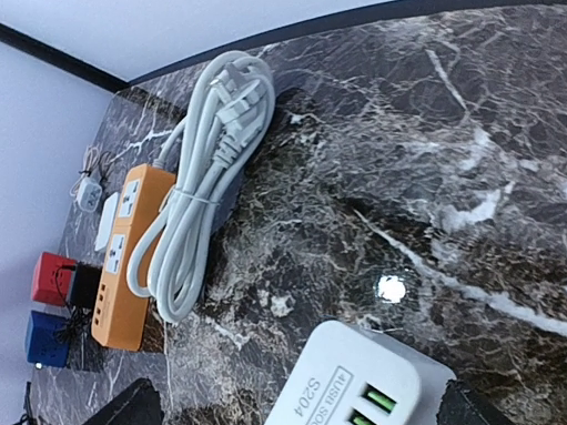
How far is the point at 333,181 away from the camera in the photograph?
0.618 ft

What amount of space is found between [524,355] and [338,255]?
0.304ft

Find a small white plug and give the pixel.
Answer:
[107, 224]

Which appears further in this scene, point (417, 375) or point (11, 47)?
point (11, 47)

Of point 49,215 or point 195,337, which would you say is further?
point 49,215

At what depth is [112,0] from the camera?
36.1cm

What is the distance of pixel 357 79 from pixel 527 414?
17.7 cm

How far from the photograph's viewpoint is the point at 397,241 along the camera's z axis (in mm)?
152

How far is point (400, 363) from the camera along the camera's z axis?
10.4 centimetres

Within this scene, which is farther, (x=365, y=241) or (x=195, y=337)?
(x=195, y=337)

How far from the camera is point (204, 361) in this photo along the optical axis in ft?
0.73

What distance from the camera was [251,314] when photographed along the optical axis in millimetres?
204

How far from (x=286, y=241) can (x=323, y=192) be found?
0.107ft

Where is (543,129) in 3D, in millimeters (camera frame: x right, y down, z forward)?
(97, -31, 117)

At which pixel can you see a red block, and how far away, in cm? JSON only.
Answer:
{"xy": [51, 277], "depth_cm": 47.7}

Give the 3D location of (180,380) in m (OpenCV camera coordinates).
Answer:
(-0.071, 0.114, 0.237)

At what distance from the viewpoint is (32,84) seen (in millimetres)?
628

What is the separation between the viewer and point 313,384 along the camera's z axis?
12.2 cm

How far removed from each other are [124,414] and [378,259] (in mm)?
116
